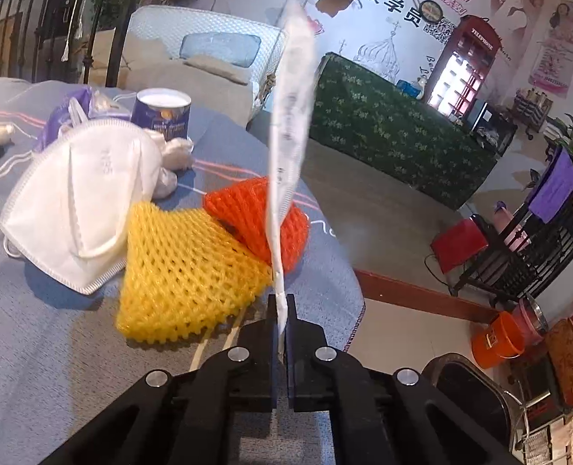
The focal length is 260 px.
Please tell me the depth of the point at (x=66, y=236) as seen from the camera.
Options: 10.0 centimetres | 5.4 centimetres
10.0 centimetres
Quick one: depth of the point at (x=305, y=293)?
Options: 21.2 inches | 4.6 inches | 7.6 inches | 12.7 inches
7.6 inches
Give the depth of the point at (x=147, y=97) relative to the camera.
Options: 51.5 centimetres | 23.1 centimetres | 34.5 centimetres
23.1 centimetres
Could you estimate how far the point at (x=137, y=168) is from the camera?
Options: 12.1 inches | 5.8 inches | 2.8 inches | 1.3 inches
5.8 inches
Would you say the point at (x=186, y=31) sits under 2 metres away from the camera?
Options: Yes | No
Yes
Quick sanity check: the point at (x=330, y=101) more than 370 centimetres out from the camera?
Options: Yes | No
No
